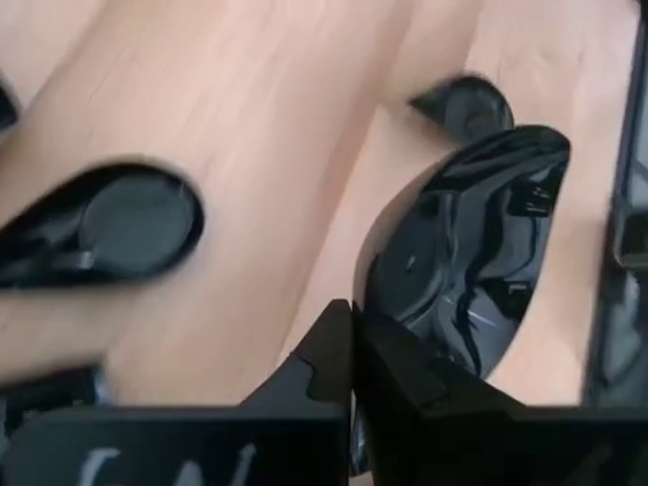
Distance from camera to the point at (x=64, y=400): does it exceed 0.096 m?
Yes.
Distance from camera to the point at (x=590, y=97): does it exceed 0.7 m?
No.
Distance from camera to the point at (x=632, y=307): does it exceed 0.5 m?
No.
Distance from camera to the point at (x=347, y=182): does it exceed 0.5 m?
No.
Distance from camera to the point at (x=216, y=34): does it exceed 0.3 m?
No.
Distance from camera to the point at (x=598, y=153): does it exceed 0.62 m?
No.
